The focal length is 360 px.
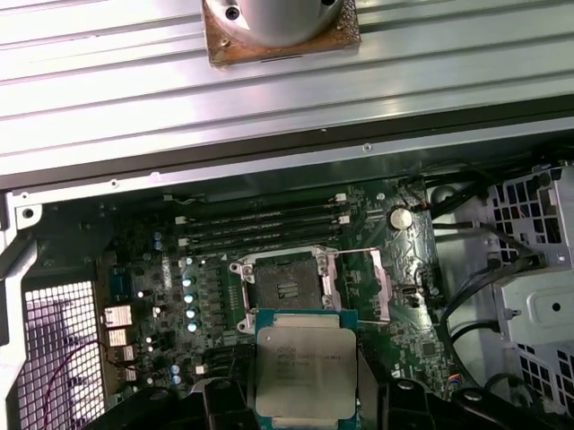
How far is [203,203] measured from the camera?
0.34 m

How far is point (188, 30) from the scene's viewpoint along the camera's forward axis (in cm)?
37.4

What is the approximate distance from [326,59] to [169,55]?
165 millimetres

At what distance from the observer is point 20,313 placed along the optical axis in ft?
0.67

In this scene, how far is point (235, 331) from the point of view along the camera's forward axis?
33.0 cm

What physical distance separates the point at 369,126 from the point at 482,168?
0.643 feet

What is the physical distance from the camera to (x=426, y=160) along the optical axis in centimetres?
27.3

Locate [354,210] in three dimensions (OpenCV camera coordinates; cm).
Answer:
(6.6, -0.8, 33.7)

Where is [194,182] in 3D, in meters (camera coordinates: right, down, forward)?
(-0.050, -0.020, 0.197)

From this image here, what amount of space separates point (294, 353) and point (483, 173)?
0.851ft

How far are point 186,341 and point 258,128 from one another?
0.22 m

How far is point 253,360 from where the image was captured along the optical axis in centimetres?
14.6

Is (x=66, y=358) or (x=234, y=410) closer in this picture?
(x=234, y=410)

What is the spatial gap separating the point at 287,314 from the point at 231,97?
10.63 inches

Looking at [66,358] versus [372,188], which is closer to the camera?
[66,358]

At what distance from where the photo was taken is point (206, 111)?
367 mm

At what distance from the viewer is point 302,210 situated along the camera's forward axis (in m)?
0.34

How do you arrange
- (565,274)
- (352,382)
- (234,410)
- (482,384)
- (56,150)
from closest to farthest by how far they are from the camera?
(234,410), (352,382), (565,274), (482,384), (56,150)

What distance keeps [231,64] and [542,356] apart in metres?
0.40

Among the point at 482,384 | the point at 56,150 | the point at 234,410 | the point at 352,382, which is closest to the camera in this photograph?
the point at 234,410

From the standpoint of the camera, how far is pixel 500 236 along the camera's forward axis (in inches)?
12.89

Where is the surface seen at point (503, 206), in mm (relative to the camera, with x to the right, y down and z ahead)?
(200, -11, 323)
